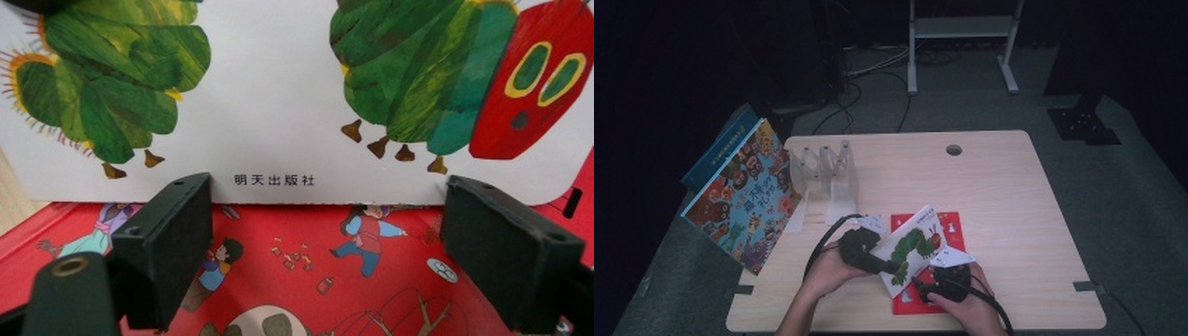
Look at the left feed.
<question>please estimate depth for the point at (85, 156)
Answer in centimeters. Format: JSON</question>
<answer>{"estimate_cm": 8.4}</answer>
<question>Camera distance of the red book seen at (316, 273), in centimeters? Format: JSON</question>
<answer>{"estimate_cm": 9.5}</answer>
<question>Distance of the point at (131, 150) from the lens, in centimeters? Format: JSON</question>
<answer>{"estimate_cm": 8.4}</answer>
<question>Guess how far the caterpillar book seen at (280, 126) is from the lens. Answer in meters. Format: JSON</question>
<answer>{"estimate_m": 0.081}</answer>
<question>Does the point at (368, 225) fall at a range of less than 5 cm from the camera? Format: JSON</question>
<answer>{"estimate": false}</answer>
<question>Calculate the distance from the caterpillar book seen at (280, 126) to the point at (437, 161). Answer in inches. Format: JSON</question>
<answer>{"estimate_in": 1.8}</answer>
